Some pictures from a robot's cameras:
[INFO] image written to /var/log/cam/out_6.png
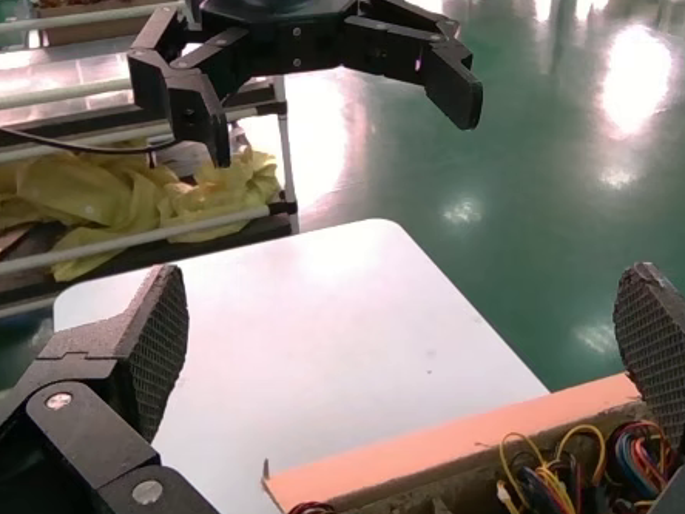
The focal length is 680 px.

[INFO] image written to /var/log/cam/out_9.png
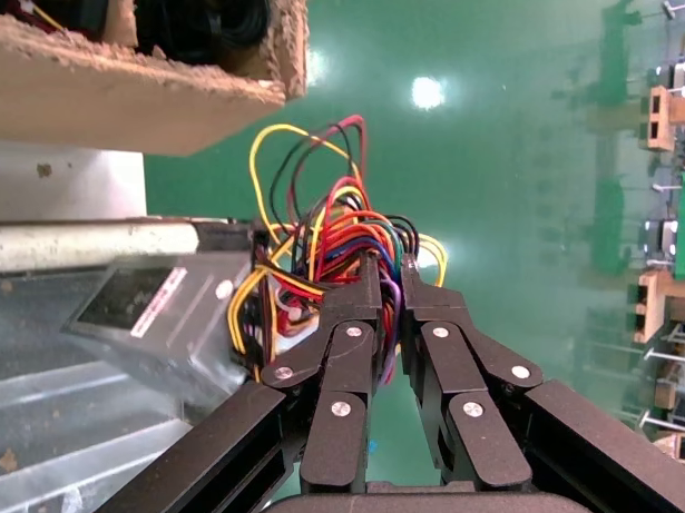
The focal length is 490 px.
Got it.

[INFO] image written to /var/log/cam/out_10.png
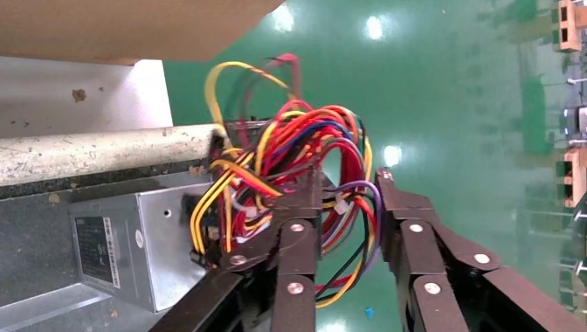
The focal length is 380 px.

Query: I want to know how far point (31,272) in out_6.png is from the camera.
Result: 152.0 cm
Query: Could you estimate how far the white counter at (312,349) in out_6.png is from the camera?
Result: 84.1 cm
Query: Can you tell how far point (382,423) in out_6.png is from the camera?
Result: 73.5 cm
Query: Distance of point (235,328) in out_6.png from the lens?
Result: 88.4 cm
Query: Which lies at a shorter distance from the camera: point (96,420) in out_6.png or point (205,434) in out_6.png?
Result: point (96,420) in out_6.png
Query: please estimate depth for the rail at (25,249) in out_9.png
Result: 30.4 cm
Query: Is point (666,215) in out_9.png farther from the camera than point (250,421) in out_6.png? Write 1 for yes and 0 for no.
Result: 1
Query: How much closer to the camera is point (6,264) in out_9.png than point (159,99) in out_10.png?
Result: 17.6 cm
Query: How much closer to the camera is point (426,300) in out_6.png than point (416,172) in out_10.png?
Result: 142.6 cm
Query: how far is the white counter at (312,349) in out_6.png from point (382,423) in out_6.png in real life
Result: 14.9 cm
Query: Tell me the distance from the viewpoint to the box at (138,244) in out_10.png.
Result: 21.5 cm
